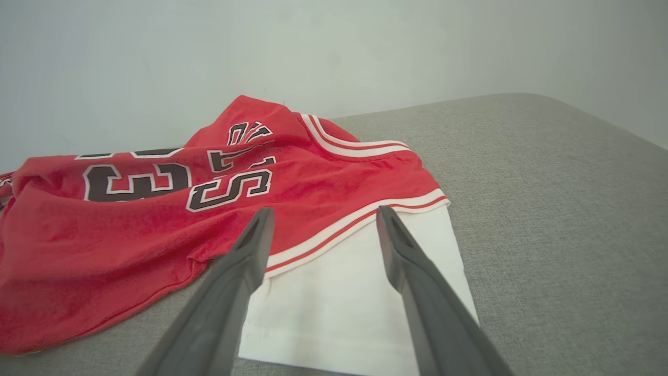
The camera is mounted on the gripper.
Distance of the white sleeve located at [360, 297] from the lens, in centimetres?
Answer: 16.3 cm
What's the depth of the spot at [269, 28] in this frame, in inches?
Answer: 19.6 in
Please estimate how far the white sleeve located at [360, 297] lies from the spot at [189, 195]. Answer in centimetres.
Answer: 15.9 cm
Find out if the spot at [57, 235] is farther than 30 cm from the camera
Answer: nope
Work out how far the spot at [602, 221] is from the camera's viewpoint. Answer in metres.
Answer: 0.177 m
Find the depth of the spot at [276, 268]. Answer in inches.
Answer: 7.1 in
